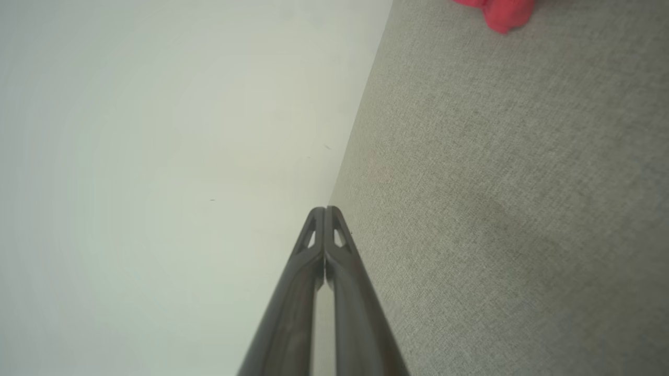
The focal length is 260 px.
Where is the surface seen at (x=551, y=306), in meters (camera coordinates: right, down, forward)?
(0.100, 0.046, 0.116)

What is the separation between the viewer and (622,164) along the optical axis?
99mm

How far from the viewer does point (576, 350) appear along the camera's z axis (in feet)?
0.343

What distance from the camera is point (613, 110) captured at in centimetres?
10.4

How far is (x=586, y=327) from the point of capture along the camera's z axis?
103 millimetres

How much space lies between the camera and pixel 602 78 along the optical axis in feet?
0.355

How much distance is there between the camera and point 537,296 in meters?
0.123

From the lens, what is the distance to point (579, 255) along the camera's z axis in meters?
0.109

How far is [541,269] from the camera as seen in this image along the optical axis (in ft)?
0.402

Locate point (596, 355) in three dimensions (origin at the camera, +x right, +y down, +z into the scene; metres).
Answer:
(0.104, 0.059, 0.097)

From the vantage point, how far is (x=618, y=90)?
10.3 centimetres
